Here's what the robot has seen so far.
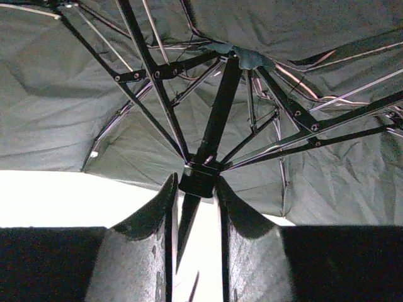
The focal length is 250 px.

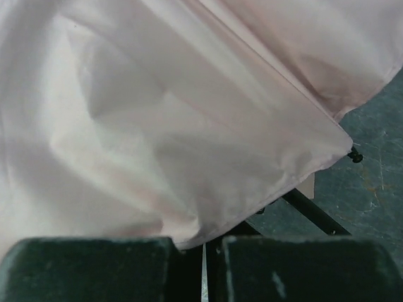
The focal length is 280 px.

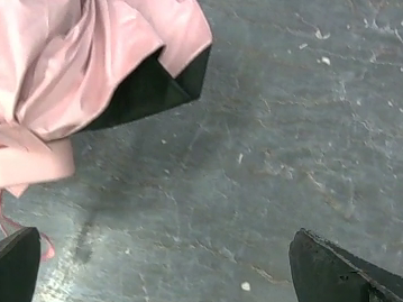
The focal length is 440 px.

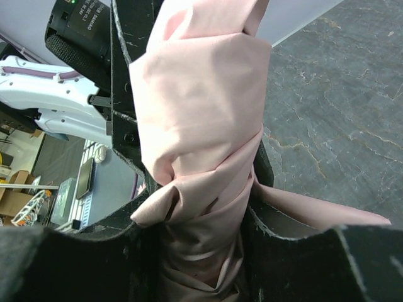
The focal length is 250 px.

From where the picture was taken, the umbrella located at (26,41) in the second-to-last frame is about 8.4 inches away.
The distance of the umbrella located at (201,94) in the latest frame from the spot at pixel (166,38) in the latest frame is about 0.9 inches.
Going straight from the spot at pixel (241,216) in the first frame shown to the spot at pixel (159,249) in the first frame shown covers 1.2 inches.
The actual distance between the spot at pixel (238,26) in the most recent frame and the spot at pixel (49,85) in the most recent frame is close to 12.4 inches.
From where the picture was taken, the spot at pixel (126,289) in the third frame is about 13.4 inches away.
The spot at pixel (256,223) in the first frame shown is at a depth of 3.1 inches.
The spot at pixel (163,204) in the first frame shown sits 3.9 inches from the camera.
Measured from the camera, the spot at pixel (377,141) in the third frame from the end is 14.1 inches away.
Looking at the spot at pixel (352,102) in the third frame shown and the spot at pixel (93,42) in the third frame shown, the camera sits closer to the spot at pixel (93,42) in the third frame shown.
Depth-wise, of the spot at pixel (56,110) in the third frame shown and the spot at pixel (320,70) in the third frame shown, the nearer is the spot at pixel (56,110) in the third frame shown.
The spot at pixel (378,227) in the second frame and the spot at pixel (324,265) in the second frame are 13.7 inches apart.
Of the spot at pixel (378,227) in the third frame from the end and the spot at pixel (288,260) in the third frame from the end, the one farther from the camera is the spot at pixel (378,227) in the third frame from the end.
